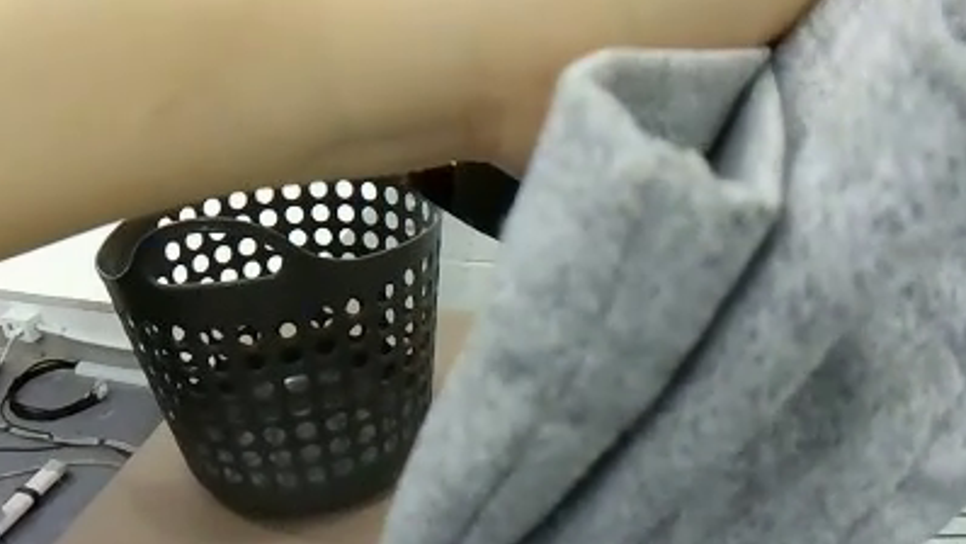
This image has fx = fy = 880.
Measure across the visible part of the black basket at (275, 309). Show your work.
Physical size ≈ 20.0 cm
Edge pixels: (142, 365), (434, 336)
Size in the image = √((434 - 142)² + (365 - 336)²) = 293 px
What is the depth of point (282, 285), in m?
0.499
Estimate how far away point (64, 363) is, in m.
2.355
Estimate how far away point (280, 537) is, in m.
0.586
